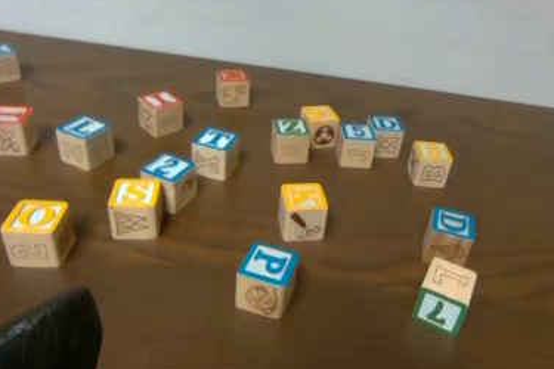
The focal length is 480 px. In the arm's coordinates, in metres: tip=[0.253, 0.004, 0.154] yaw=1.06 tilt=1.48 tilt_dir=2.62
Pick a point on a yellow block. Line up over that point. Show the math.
Yellow block: pixel (303, 195)
Spot straight below the gripper: below the image
Gap right in the image ≈ -0.010 m
Gap up in the image ≈ 0.219 m
Image right, in the arm's axes = (cos(yaw), sin(yaw)) = (cos(1.06), sin(1.06)) = (0.489, 0.872)
Image up, in the arm's axes = (-sin(yaw), cos(yaw)) = (-0.872, 0.489)
Move = gap right * image right + gap up * image up = -0.010 * (0.489, 0.872) + 0.219 * (-0.872, 0.489) = (-0.196, 0.098) m
New position = tip + move = (0.253, 0.004) + (-0.196, 0.098) = (0.057, 0.102) m
Distance to move = sqrt((-0.196)^2 + 0.098^2) = 0.219 m
Lined up before moving (within 0.02 m)? 0.219 >= 0.02, so no
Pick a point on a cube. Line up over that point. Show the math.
Cube: pixel (271, 261)
Spot straight below the gripper: below the image
Gap right in the image ≈ -0.026 m
Gap up in the image ≈ 0.152 m
Image right, in the arm's axes = (cos(yaw), sin(yaw)) = (cos(1.06), sin(1.06)) = (0.489, 0.872)
Image up, in the arm's axes = (-sin(yaw), cos(yaw)) = (-0.872, 0.489)
Move = gap right * image right + gap up * image up = -0.026 * (0.489, 0.872) + 0.152 * (-0.872, 0.489) = (-0.145, 0.052) m
New position = tip + move = (0.253, 0.004) + (-0.145, 0.052) = (0.108, 0.056) m
Distance to move = sqrt((-0.145)^2 + 0.052^2) = 0.154 m
Lined up before moving (within 0.02 m)? 0.154 >= 0.02, so no
